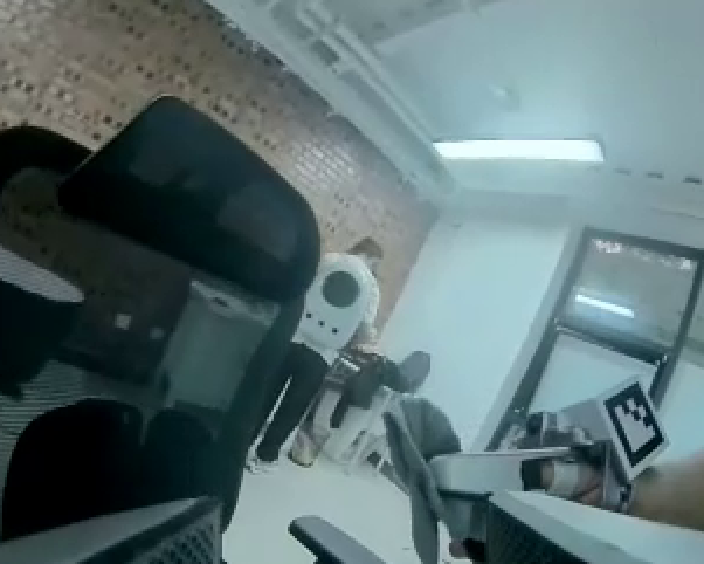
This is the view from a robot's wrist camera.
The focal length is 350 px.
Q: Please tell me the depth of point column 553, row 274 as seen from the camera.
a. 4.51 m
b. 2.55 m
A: b.
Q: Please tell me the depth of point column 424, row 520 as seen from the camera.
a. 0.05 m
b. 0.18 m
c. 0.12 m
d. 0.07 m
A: b.
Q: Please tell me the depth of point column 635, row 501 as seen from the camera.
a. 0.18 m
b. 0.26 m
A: a.
